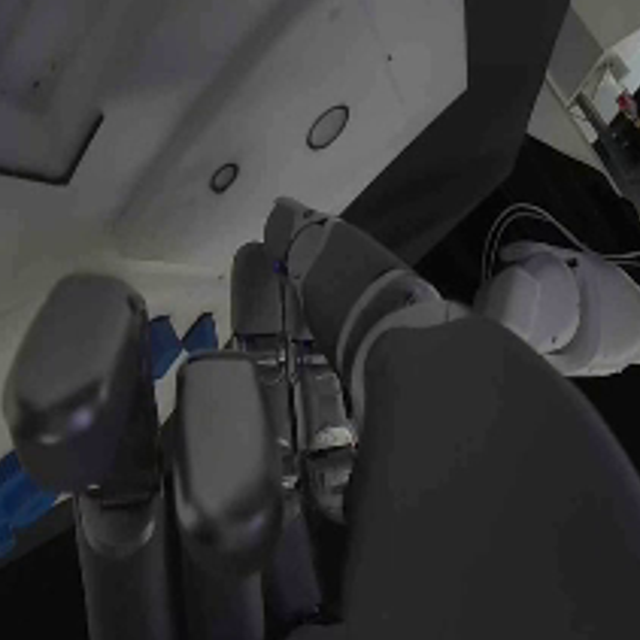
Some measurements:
Checking point column 480, row 86 against point column 304, row 16, the one with less depth is point column 304, row 16.
Of point column 605, row 177 and point column 332, row 110, the one nearer the lens is point column 332, row 110.
The straight-line distance between point column 332, row 110 and point column 480, row 86 is 14.3 cm.
The direct distance between point column 605, row 177 and point column 289, row 131 works out to 142.8 cm.
Of point column 289, row 131 and point column 511, row 92, the camera is closer to point column 289, row 131.
Measured from the camera, point column 253, row 210 is 18.5 cm away.
Straight-line distance, point column 511, row 92 to point column 253, row 210: 24.3 cm.
